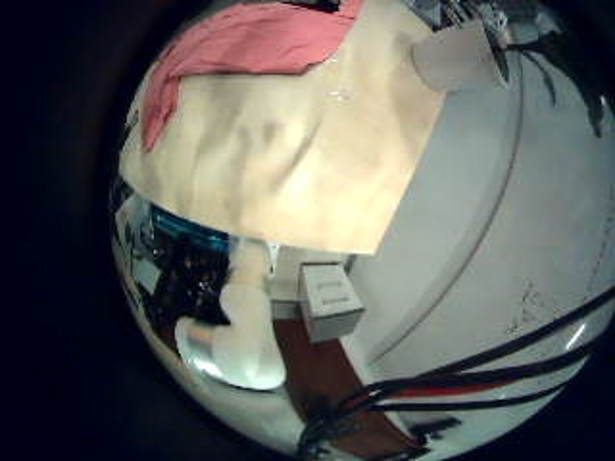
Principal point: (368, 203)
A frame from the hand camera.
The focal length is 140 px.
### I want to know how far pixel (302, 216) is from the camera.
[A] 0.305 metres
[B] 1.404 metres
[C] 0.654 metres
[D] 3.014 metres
A

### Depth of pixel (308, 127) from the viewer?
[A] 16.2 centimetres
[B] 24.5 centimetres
B

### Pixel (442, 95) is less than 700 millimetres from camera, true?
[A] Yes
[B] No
A

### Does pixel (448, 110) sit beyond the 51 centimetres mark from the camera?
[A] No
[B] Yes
B

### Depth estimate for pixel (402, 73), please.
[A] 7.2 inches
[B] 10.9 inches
B

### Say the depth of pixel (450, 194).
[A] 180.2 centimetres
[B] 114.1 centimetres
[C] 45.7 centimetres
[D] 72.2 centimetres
D

